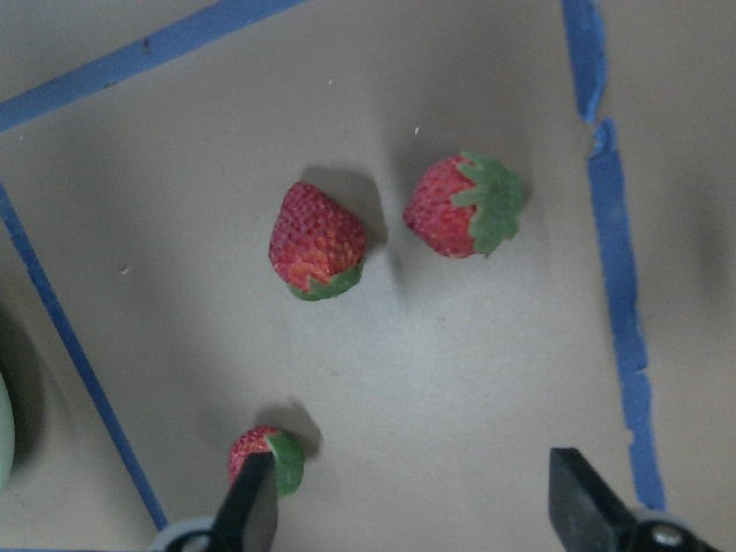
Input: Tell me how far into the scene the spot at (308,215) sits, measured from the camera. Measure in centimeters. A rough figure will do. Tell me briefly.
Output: The distance from the camera to the spot at (308,215) is 17 centimeters.
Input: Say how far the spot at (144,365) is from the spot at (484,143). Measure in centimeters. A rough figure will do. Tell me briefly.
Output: The spot at (144,365) and the spot at (484,143) are 18 centimeters apart.
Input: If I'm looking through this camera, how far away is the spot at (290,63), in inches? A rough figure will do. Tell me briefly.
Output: The spot at (290,63) is at a depth of 7 inches.
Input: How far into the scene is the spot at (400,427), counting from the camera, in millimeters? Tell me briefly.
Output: From the lens, the spot at (400,427) is about 218 millimeters away.
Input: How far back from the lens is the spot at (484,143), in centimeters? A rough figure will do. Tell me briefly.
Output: The estimated depth of the spot at (484,143) from the camera is 17 centimeters.
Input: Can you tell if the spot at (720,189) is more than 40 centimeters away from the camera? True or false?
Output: false
